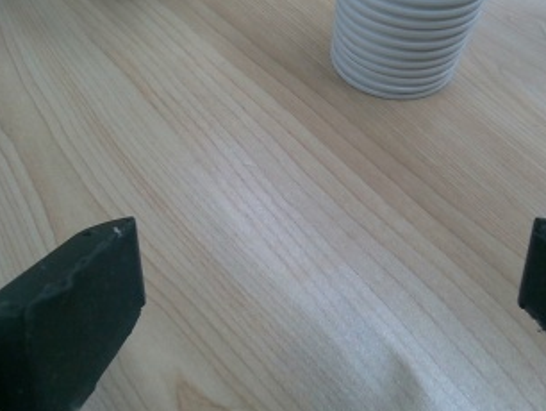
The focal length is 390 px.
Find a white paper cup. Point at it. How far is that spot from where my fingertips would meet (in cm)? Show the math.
Where the fingertips would meet: at (326, 229), depth: about 11.2 cm
White paper cup: at (402, 33), depth: about 17.7 cm
Ahead = object depth - fingertip depth = 17.7 - 11.2 = 6.5 cm
Right of the fingertips: about 4.0 cm
Down from the fingertips: about -8.6 cm
Total distance = sqrt(ahead^2 + right^2 + down^2) = sqrt(6.5^2 + 4.0^2 + (-8.6)^2) = 11.5 cm
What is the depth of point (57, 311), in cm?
6.0
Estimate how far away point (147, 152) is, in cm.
18.5
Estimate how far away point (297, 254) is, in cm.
15.8
